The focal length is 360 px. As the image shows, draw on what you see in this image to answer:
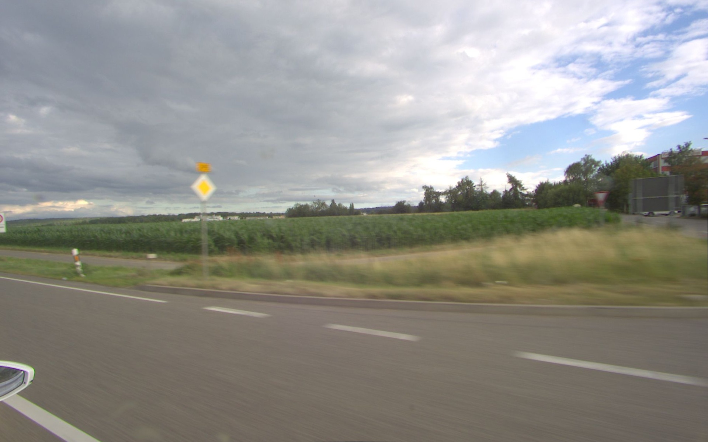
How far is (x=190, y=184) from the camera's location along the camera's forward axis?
395 inches

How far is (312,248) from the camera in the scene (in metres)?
21.8

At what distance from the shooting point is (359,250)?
71.6 feet

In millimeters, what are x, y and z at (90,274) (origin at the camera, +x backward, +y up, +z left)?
(-12258, -1514, 8948)

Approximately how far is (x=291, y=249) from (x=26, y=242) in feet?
112

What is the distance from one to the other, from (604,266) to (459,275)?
353 cm

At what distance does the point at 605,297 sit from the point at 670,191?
19367 mm

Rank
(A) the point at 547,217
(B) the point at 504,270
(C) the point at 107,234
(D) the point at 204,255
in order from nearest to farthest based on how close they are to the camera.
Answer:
(B) the point at 504,270 → (D) the point at 204,255 → (C) the point at 107,234 → (A) the point at 547,217

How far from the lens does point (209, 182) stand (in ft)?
34.1

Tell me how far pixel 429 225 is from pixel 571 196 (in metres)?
54.1

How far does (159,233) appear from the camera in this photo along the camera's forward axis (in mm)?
24617

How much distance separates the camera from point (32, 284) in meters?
10.7

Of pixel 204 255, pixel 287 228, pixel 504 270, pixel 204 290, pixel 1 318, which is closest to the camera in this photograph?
pixel 1 318

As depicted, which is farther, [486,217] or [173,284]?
[486,217]

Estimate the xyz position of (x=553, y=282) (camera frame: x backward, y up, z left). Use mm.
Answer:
(-8857, -1297, -4865)

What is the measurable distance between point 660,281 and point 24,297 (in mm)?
15146

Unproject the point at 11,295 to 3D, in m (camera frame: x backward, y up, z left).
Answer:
(-8.93, -1.61, 8.45)

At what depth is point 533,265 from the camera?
9.92 m

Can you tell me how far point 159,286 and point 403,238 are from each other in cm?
1652

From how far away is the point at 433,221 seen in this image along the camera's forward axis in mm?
30749

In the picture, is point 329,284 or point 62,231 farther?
point 62,231

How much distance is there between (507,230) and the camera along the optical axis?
92.3 ft
